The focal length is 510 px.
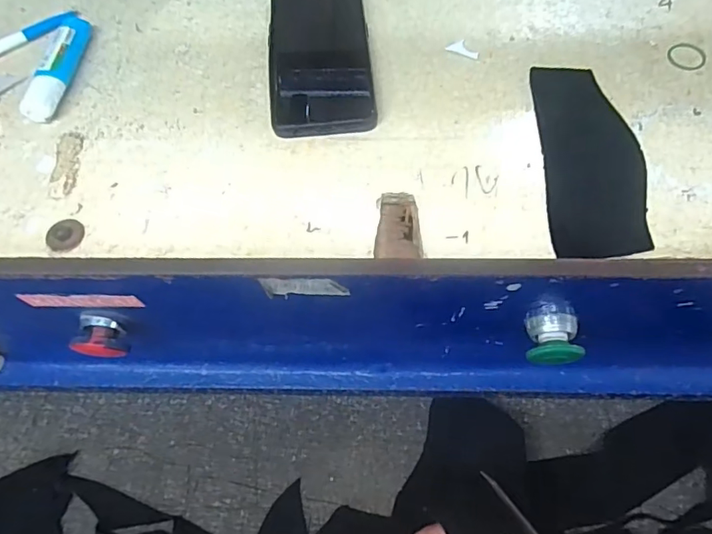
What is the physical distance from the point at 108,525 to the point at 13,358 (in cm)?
19.1

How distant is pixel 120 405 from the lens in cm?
57.6

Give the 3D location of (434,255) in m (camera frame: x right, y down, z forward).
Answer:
(0.049, -0.008, 0.320)

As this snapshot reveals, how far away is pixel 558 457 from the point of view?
0.534 metres

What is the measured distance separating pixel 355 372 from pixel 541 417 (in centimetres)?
22.4

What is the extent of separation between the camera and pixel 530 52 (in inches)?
15.53

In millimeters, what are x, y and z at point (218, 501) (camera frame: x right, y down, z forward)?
(-140, 240, 530)

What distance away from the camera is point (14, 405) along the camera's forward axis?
581 mm

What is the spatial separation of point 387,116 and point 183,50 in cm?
18.0

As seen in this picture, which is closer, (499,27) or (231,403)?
(499,27)

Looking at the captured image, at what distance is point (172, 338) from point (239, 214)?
0.159 metres

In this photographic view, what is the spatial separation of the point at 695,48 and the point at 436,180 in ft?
0.789

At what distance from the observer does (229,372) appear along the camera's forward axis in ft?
1.588

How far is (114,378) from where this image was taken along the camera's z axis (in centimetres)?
48.6

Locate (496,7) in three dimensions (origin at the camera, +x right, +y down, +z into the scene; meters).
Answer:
(0.118, -0.217, 0.422)

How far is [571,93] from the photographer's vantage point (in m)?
0.372

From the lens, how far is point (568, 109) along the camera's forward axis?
0.366 metres

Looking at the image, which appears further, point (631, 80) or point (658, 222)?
point (631, 80)

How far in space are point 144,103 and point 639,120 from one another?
0.365 meters

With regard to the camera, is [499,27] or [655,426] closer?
[499,27]

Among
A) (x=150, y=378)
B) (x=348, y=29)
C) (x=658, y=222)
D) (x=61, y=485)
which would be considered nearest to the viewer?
(x=658, y=222)

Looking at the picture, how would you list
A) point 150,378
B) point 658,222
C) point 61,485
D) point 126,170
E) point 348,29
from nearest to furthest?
point 658,222
point 126,170
point 348,29
point 150,378
point 61,485

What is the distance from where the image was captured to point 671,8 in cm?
41.1
